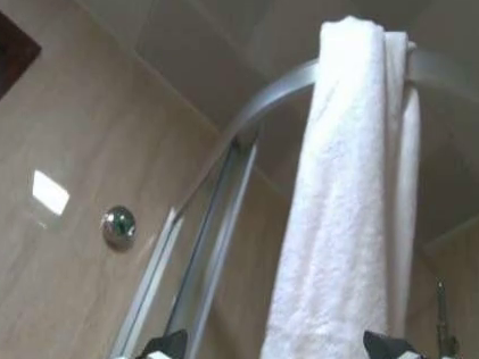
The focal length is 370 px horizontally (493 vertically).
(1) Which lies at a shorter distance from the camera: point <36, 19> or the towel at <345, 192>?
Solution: The towel at <345, 192> is nearer.
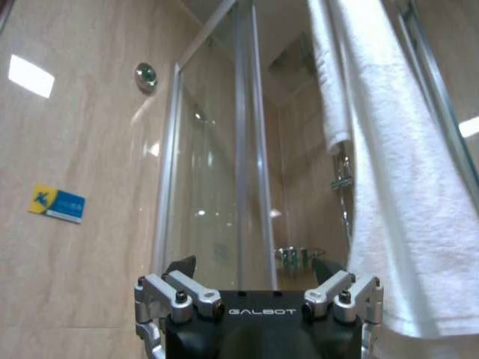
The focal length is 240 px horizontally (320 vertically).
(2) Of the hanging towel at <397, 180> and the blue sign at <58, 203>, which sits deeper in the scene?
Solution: The blue sign, I'd say.
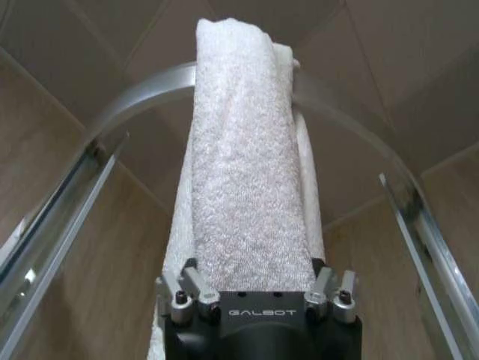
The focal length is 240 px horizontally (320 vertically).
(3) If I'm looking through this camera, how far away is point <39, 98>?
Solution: Close to 0.83 metres.
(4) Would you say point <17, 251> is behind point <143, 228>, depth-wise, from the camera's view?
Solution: No
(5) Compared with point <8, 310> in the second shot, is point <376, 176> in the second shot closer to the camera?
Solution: Yes
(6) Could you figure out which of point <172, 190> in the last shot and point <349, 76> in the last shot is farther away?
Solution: Point <172, 190> in the last shot, by depth.
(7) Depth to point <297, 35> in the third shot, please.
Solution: I'd say 0.69 metres.
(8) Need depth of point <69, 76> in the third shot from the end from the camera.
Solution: Point <69, 76> in the third shot from the end sits about 1.20 metres away.
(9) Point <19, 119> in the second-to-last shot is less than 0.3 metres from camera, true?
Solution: No
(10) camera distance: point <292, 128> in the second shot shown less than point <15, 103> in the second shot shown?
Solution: No
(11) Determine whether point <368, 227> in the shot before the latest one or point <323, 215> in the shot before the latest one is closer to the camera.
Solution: That's point <368, 227> in the shot before the latest one.
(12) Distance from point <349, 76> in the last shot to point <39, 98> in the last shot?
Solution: 1.02 metres
